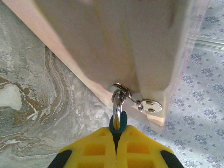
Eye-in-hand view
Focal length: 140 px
Exercise: find the lateral displacement from the fingertips to the tiny padlock located at (x=118, y=123). A rough figure will do. Reply in plain English. The left-right offset of the tiny padlock located at (x=118, y=123) with respect to the end effector is 2 millimeters right.
